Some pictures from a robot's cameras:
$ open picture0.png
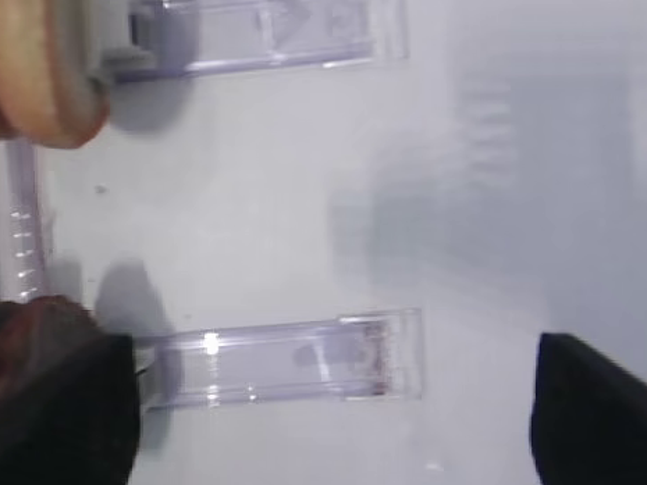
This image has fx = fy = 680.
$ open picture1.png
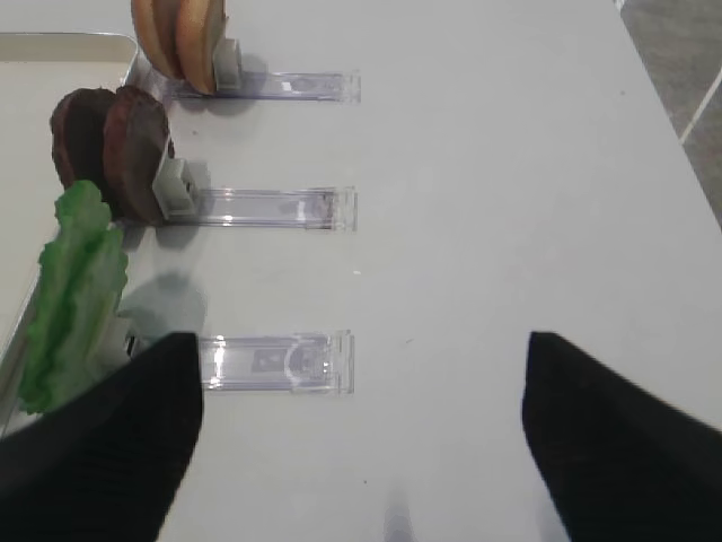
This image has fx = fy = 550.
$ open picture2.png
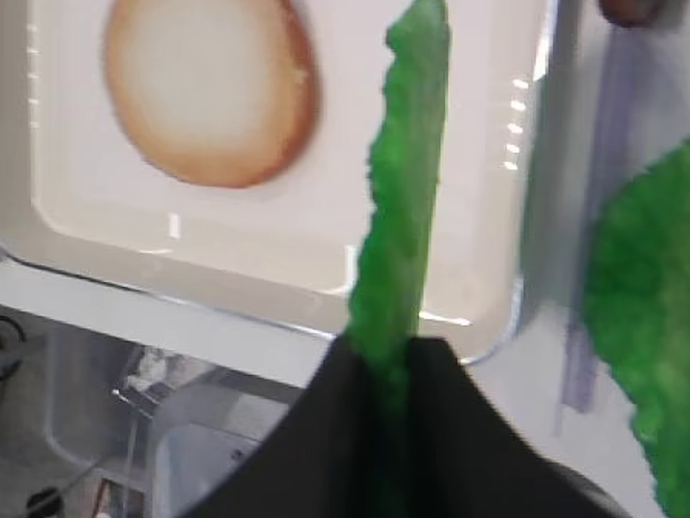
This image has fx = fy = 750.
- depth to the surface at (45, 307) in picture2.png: 0.40m
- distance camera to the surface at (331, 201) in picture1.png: 0.43m
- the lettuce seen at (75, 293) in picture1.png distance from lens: 0.26m
